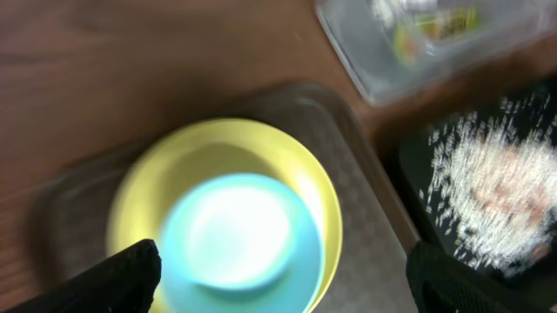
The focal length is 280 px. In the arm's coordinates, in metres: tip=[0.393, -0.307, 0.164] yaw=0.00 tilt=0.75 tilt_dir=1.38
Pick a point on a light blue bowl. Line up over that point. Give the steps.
Light blue bowl: pixel (242, 251)
Going straight down, the gripper lands at: (247, 245)
Offset right in the image: about -0.004 m
Offset up in the image: about -0.006 m
Image right, in the arm's axes = (cos(yaw), sin(yaw)) = (cos(0.00), sin(0.00)) = (1.000, 0.000)
Image up, in the arm's axes = (-sin(yaw), cos(yaw)) = (0.000, 1.000)
Move = offset right * image right + offset up * image up = -0.004 * (1.000, 0.000) + (-0.006) * (0.000, 1.000) = (-0.004, -0.006) m
New position = tip + move = (0.393, -0.307) + (-0.004, -0.006) = (0.389, -0.313) m
Length of the move = sqrt((-0.004)^2 + (-0.006)^2) = 0.007 m
Lined up before the move (within 0.02 m)? 0.007 < 0.02, so yes
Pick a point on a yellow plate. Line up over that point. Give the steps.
Yellow plate: pixel (219, 147)
Going straight down, the gripper lands at: (247, 245)
Offset right in the image: about -0.029 m
Offset up in the image: about 0.085 m
Image right, in the arm's axes = (cos(yaw), sin(yaw)) = (cos(0.00), sin(0.00)) = (1.000, 0.000)
Image up, in the arm's axes = (-sin(yaw), cos(yaw)) = (0.000, 1.000)
Move = offset right * image right + offset up * image up = -0.029 * (1.000, 0.000) + 0.085 * (0.000, 1.000) = (-0.029, 0.085) m
New position = tip + move = (0.393, -0.307) + (-0.029, 0.085) = (0.364, -0.222) m
Length of the move = sqrt((-0.029)^2 + 0.085^2) = 0.090 m
Lined up before the move (within 0.02 m)? 0.090 >= 0.02, so no
